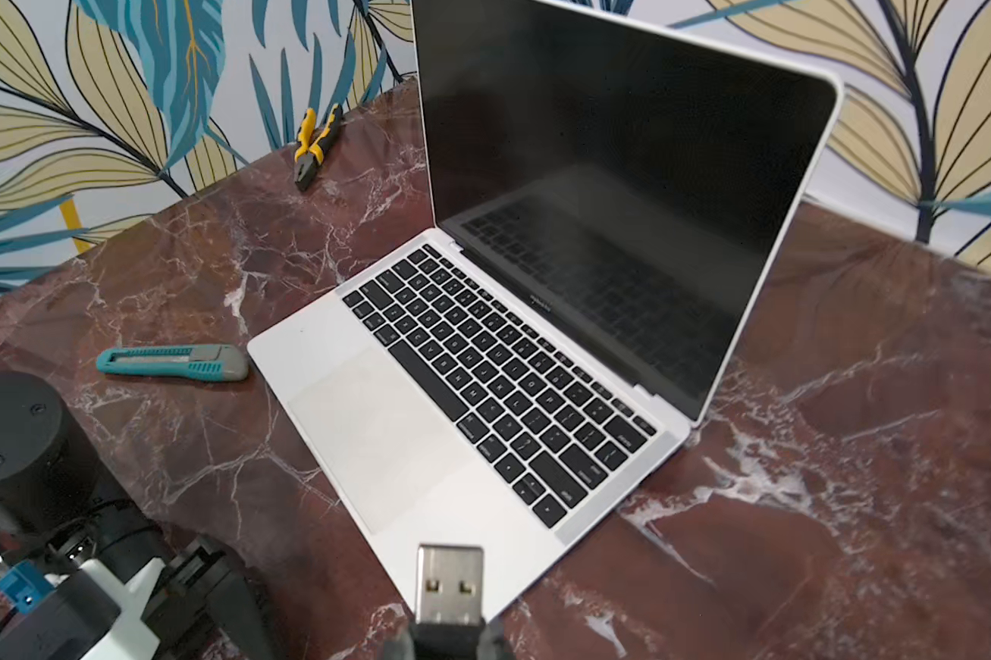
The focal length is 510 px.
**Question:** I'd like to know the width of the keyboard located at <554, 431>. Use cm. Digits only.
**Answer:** 9.9

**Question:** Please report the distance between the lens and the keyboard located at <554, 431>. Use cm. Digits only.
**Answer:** 35.9

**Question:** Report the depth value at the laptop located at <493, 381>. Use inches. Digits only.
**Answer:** 15.5

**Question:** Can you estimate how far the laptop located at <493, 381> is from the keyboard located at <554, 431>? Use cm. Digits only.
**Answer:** 6.2

